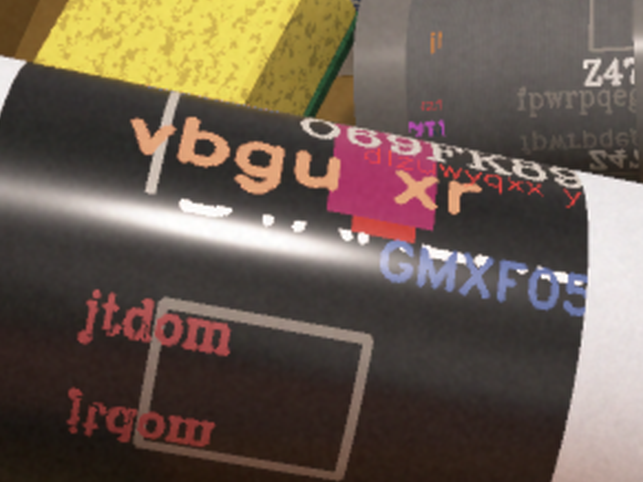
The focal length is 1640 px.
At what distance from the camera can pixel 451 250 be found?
0.31 m

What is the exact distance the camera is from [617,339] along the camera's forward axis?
31.1cm

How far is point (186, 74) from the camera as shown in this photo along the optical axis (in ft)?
1.49

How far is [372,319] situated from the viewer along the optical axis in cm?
30.7

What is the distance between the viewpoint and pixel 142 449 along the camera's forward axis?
1.025 feet

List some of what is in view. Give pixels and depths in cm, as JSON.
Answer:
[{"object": "bottle", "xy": [586, 74], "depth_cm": 44.7}]

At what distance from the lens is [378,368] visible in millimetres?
307

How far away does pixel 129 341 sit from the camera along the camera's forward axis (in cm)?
30.4
